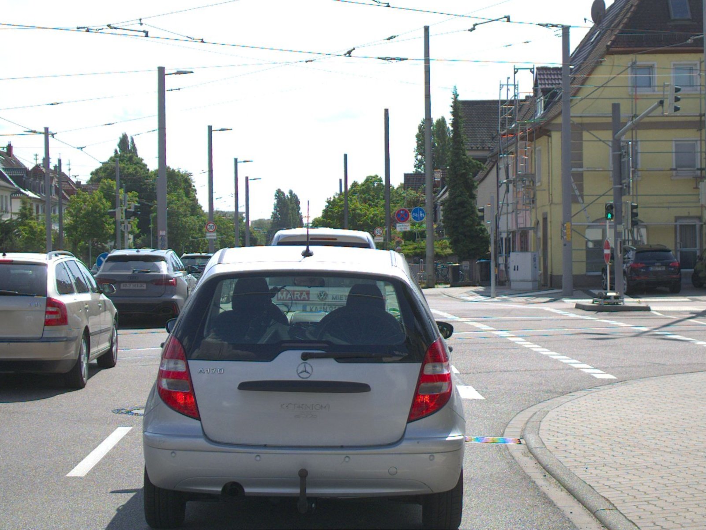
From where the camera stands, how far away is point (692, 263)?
5092 cm

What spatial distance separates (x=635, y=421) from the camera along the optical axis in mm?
13833

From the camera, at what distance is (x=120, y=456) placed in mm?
11307

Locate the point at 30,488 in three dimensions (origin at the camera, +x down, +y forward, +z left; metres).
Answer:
(1.45, 9.85, 2.10)

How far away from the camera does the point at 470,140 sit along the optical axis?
78.0 m

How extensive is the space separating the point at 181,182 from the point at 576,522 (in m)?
51.5

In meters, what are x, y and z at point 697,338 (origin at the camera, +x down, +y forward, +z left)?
(1.25, 25.68, -5.84)

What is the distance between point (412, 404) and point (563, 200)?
50221 millimetres

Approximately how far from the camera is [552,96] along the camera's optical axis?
66276mm

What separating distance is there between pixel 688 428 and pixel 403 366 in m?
6.20

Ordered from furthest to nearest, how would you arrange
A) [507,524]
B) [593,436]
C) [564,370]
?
[564,370], [593,436], [507,524]

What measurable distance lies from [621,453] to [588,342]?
42.7ft

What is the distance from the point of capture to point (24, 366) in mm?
15070

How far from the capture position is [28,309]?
15078mm

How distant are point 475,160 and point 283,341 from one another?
70.0 metres

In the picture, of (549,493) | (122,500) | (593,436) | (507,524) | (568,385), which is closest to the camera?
(507,524)

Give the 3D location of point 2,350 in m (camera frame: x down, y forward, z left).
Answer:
(0.84, 14.99, 3.47)

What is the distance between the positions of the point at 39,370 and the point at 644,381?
7548 millimetres

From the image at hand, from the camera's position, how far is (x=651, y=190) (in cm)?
5686

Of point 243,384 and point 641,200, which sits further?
point 641,200

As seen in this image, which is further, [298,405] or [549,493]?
[549,493]

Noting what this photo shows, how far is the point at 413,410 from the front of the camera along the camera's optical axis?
24.9ft
